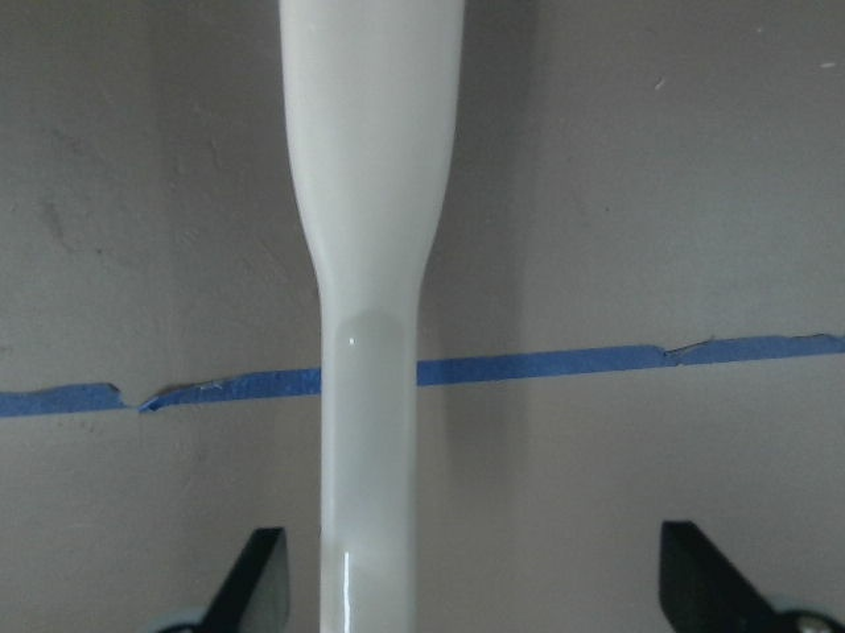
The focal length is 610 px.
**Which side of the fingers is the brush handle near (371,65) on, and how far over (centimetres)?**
2.3 cm to the left

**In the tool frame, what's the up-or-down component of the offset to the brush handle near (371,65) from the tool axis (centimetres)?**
11.4 cm up

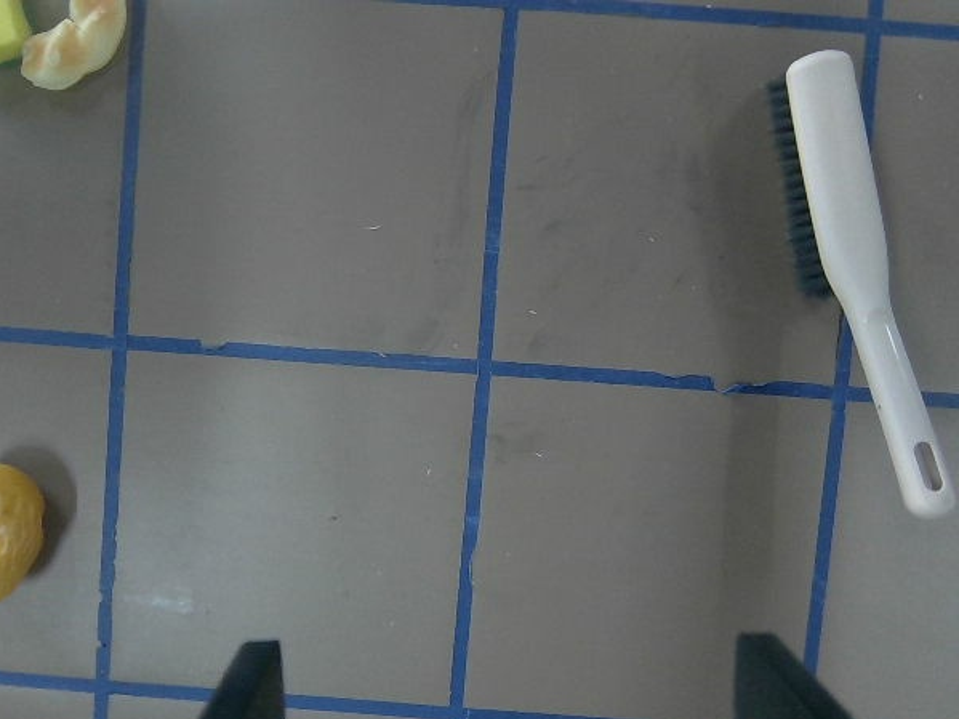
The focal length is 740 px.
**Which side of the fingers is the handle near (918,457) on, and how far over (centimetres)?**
24.7 cm to the right

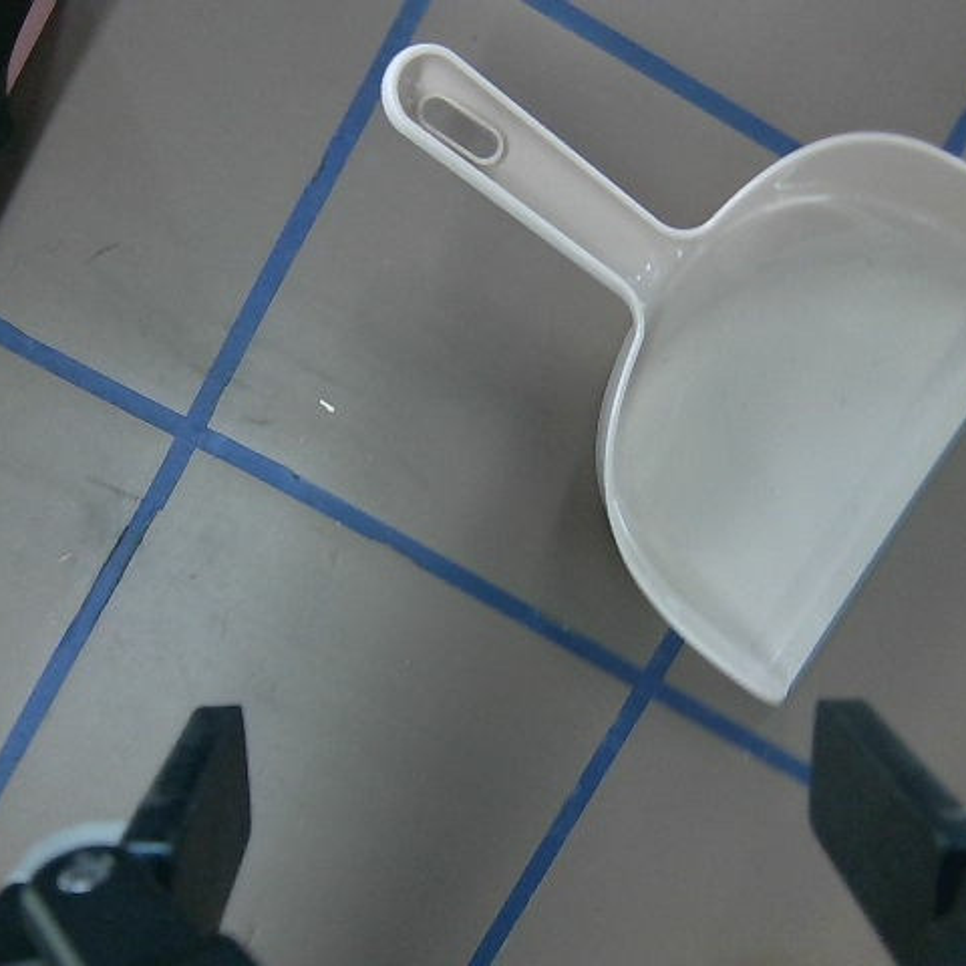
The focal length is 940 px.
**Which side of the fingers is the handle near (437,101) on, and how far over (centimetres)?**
2.8 cm to the left

